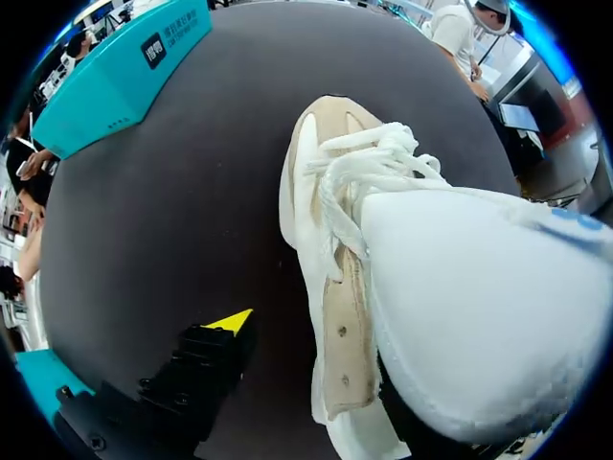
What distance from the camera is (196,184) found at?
0.560 feet

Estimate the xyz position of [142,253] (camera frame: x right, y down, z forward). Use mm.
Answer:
(-161, 19, 153)

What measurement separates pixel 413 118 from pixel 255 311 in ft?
0.953

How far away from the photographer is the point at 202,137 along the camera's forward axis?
0.595 feet

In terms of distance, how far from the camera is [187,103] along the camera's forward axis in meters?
0.192

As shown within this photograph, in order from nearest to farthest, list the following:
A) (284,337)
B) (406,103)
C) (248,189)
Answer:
(284,337)
(248,189)
(406,103)

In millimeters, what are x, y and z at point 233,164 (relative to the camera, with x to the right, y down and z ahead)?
(-68, -67, 177)

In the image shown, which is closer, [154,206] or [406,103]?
[154,206]

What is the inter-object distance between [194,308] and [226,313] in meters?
0.030

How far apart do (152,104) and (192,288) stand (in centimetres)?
27.6

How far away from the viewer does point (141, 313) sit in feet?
0.461

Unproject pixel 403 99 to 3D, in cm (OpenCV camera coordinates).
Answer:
(14.2, -19.4, 21.6)

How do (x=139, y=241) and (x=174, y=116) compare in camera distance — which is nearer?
(x=139, y=241)

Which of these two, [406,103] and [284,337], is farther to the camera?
[406,103]

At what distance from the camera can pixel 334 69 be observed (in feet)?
0.717

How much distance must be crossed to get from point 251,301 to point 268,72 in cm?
28.2

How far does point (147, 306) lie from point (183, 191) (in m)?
0.119

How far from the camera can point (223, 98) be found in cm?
19.5

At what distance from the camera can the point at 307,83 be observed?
0.678 ft

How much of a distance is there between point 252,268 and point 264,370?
0.090 meters

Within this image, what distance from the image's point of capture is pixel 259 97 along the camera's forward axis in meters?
0.197

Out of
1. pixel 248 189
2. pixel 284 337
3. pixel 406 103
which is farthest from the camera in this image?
pixel 406 103

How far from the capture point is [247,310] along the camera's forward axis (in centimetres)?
15.2
